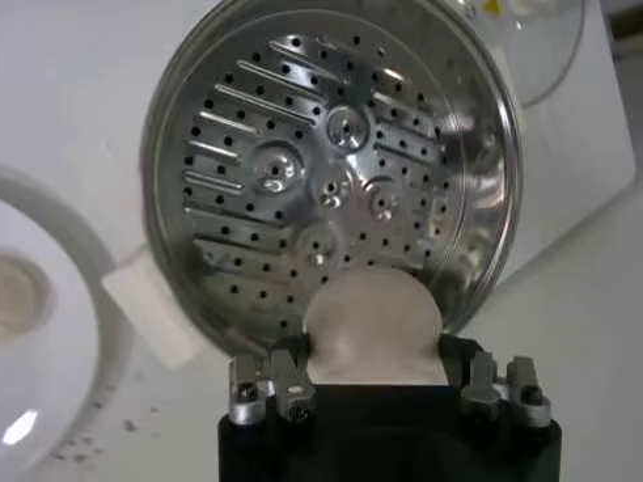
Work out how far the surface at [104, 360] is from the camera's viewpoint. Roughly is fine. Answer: 48 cm
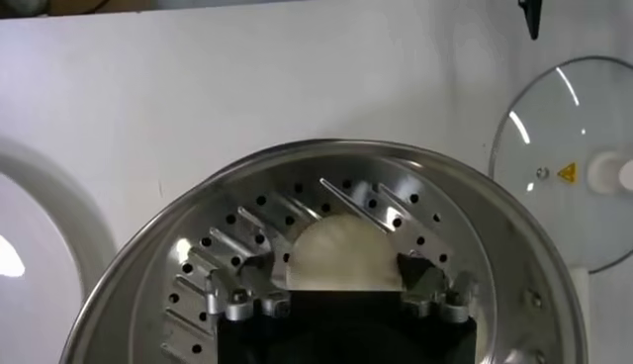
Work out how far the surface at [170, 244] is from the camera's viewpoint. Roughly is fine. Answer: 22 cm
